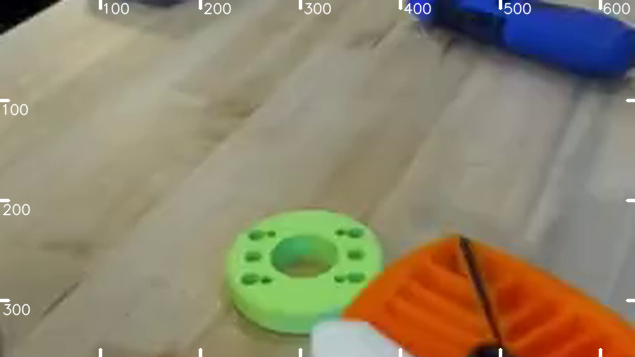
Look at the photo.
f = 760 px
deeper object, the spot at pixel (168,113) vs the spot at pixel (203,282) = spot at pixel (168,113)
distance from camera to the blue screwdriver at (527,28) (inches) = 24
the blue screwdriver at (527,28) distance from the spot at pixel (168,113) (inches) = 12
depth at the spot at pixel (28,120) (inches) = 24
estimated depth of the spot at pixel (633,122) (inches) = 22
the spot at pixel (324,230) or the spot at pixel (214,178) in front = spot at pixel (324,230)
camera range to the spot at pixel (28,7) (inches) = 109
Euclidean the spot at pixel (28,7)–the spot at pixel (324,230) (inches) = 104
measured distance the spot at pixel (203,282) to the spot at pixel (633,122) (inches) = 13
